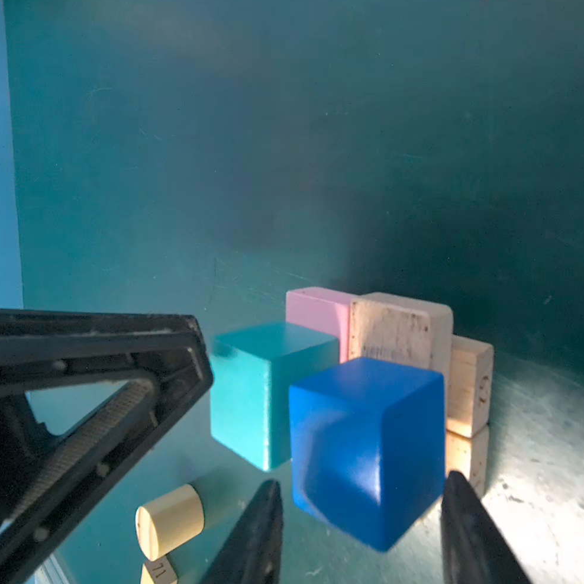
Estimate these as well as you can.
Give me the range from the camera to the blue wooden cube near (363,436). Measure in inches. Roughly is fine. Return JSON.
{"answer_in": 3}
